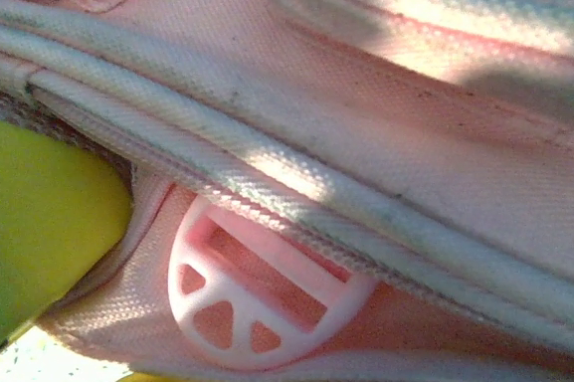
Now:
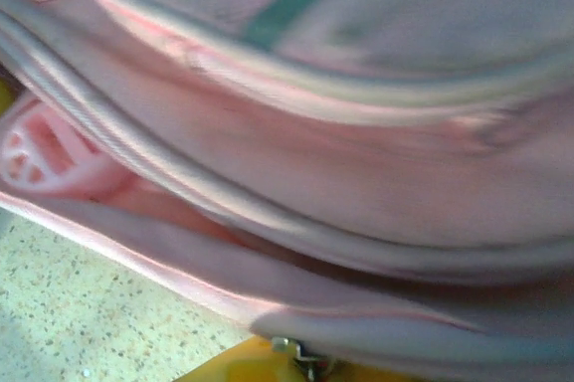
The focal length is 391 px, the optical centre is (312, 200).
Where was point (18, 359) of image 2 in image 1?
out of view
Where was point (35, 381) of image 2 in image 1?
out of view
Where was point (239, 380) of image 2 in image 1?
on the gripper
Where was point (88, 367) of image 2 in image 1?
out of view
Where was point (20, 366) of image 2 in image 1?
out of view
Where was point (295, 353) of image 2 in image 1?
on the gripper
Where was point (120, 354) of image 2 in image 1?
out of view
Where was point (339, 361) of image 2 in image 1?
on the gripper
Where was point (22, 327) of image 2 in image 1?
out of view
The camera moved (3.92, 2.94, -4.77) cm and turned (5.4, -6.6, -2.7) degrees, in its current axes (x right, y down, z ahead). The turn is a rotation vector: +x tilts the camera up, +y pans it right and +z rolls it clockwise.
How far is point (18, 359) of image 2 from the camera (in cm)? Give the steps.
In image 1: out of view, so can't triangulate
Depth by eye ≈ 20.4 cm
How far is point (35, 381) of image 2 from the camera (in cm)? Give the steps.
In image 1: out of view, so can't triangulate
Depth by eye ≈ 19.8 cm
